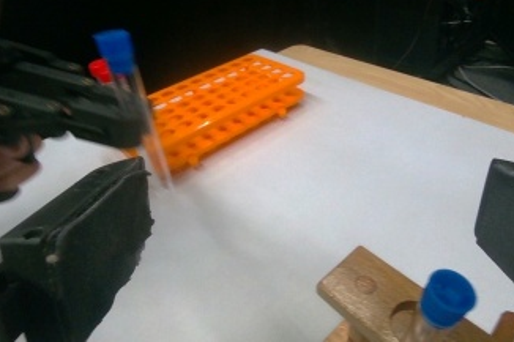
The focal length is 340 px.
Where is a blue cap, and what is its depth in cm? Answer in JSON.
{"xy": [448, 298], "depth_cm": 12.0}
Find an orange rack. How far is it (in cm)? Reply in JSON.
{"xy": [223, 101], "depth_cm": 41.8}
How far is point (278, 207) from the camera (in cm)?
33.3
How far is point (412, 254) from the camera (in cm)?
27.5
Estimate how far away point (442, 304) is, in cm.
11.9
